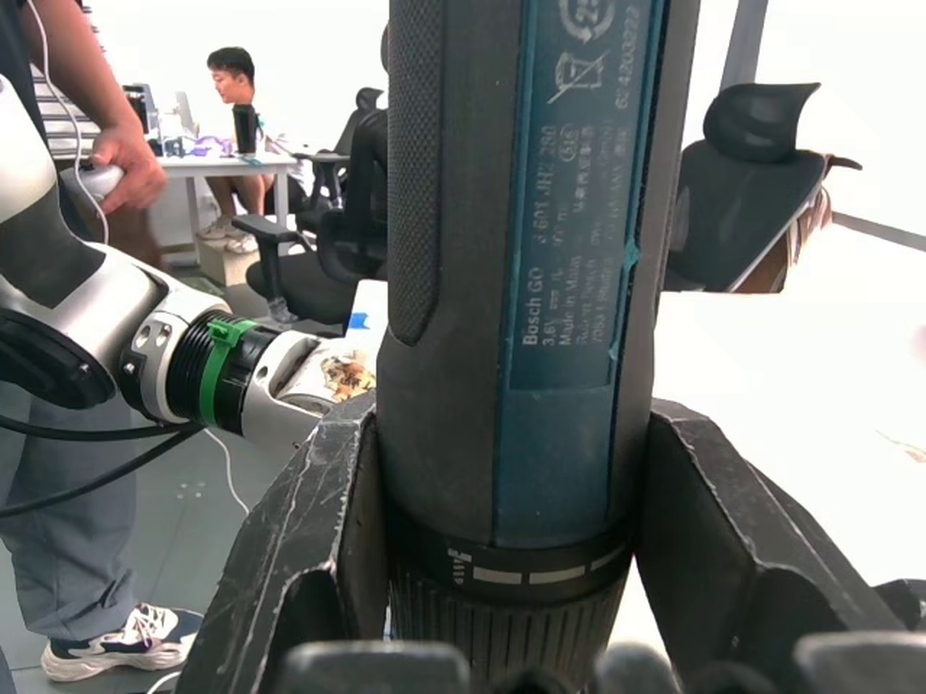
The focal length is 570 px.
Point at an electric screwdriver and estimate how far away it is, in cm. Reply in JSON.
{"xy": [536, 122], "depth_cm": 5.7}
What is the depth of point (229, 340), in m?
0.246
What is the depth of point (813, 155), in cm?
117.9
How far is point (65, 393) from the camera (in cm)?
24.9
